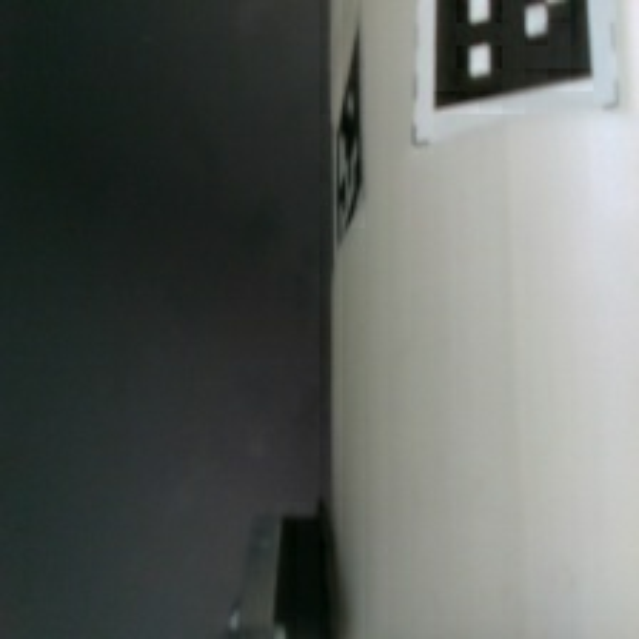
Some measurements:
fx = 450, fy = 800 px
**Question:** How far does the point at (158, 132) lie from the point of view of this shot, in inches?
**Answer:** about 7.5in

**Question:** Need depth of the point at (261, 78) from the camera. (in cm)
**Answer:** about 19.7cm

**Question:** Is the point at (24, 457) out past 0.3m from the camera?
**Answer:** no

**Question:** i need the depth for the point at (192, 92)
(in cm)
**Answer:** about 19.2cm

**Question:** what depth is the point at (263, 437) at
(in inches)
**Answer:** about 8.0in

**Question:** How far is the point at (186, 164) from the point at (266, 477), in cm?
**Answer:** about 8.5cm

